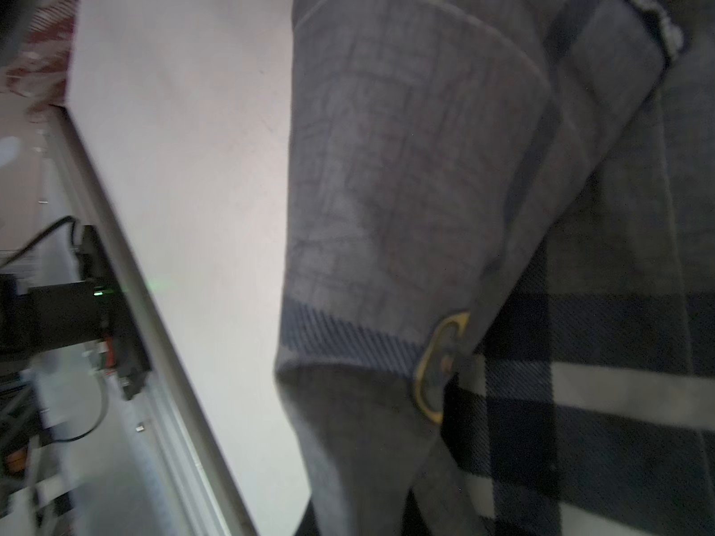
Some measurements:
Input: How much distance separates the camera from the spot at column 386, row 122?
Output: About 2.5 in.
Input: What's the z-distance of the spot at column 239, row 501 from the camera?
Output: Its depth is about 9.7 in.
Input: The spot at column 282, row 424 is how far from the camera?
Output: 7.6 in.
